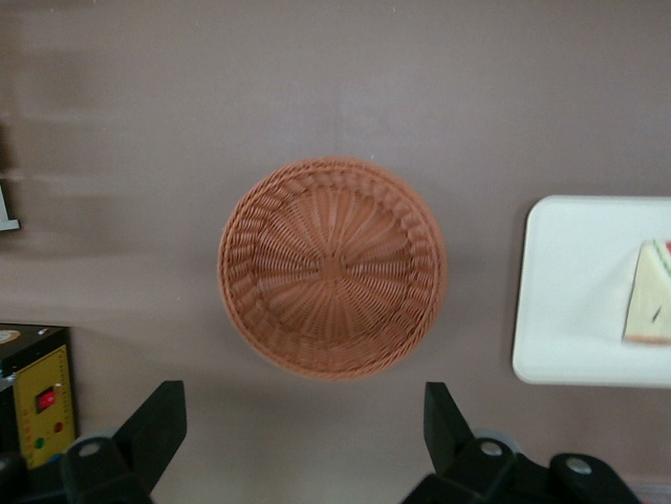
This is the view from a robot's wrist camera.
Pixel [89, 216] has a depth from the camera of 57.3 centimeters.
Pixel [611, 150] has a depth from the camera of 52.7 centimeters.
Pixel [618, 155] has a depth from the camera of 52.8 centimeters.
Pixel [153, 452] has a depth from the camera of 12.3 centimeters.
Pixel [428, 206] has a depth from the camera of 55.0 centimeters.
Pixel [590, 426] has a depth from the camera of 60.0 centimeters.
